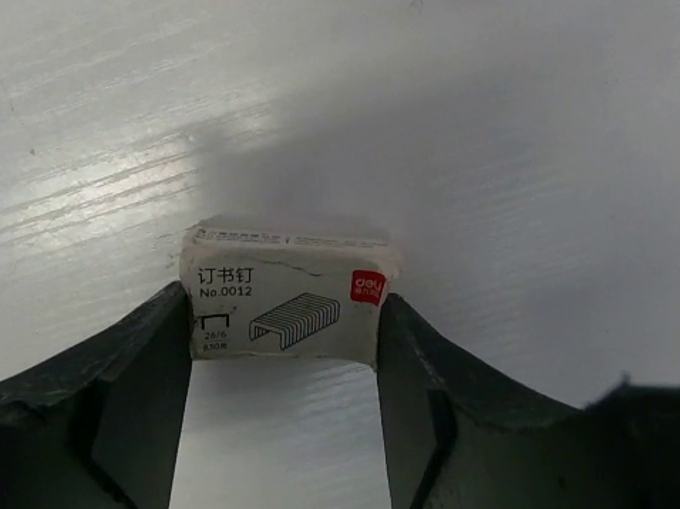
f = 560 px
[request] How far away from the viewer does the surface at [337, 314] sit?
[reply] ~137 mm.
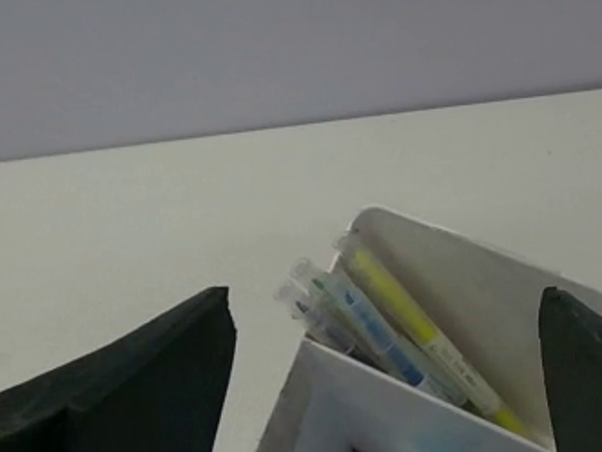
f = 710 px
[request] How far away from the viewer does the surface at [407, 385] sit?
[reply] ~226 mm.
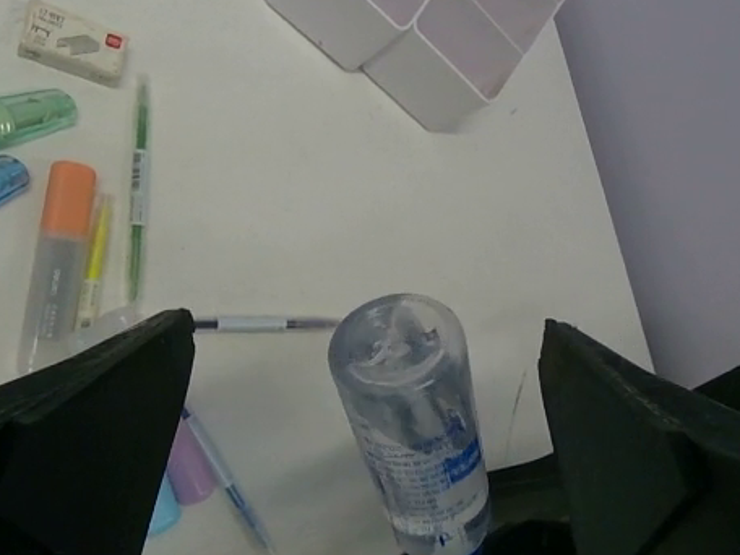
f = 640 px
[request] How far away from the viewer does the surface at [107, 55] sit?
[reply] ~378 mm.
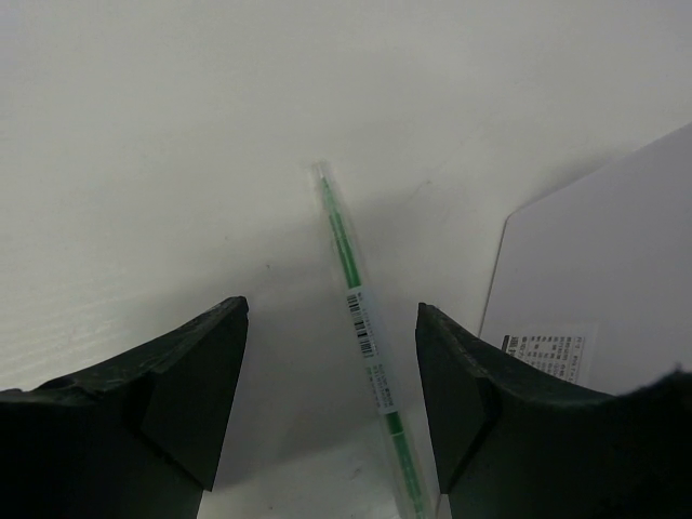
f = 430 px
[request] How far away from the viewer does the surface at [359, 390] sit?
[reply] ~160 mm.
